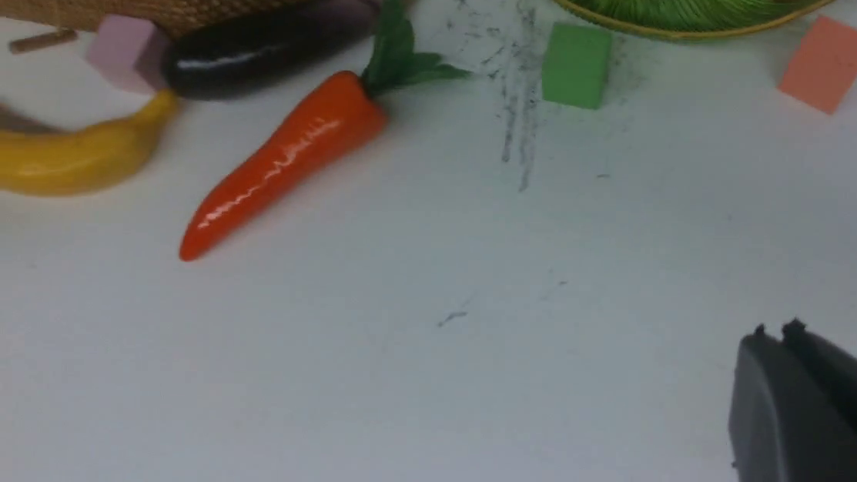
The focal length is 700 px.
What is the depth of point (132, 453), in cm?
37.1
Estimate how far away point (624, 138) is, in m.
0.422
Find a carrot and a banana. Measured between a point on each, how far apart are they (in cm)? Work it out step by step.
Carrot: pixel (336, 121), depth ~ 39.8 cm
Banana: pixel (70, 163), depth ~ 41.8 cm
Offset in the image plane ~ 16.5 cm
Depth offset = 41.8 - 39.8 = 2.0 cm
Straight-line distance = sqrt(offset in the image plane**2 + depth offset**2) = sqrt(16.5**2 + 2.0**2) = 16.6 cm
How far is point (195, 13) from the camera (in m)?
0.429
